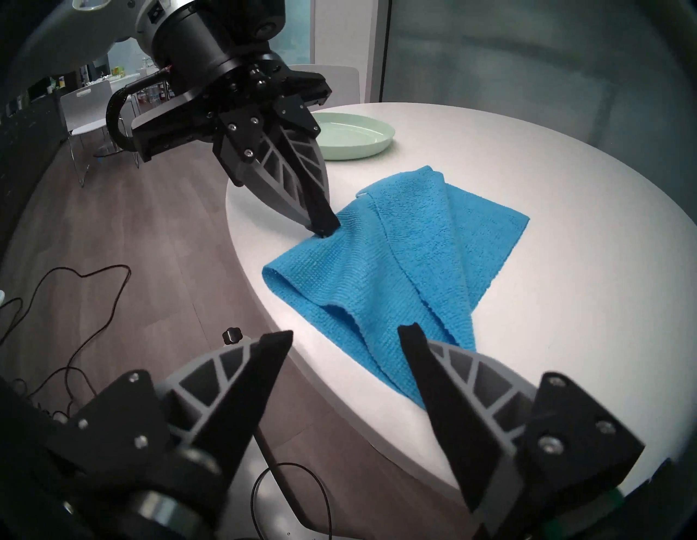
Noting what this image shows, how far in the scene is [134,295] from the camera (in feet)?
3.565

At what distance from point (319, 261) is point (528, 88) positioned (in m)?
1.005

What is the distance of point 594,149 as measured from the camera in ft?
1.820

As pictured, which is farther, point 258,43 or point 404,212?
point 404,212

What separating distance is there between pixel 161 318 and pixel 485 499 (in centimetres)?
125.9

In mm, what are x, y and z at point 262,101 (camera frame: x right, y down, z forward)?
(-54, -105, 162)

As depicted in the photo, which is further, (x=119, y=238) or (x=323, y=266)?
(x=119, y=238)

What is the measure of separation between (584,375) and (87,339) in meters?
1.440

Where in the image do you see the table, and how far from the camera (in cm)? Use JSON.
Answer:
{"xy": [564, 187], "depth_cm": 32.6}

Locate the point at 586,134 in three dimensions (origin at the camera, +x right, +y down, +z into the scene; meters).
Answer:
(0.727, -0.389, 0.647)

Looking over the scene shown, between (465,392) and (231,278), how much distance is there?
1.279 meters

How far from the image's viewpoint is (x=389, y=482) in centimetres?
64.1

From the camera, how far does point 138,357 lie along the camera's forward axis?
877 millimetres

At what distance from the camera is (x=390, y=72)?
1138 millimetres

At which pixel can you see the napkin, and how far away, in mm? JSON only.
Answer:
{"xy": [396, 263], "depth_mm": 183}

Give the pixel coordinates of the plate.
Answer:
[354,138]

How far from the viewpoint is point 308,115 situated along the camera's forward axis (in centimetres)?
18.0

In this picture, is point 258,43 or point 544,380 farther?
point 258,43

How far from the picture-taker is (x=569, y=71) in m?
0.600

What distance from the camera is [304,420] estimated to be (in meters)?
0.759
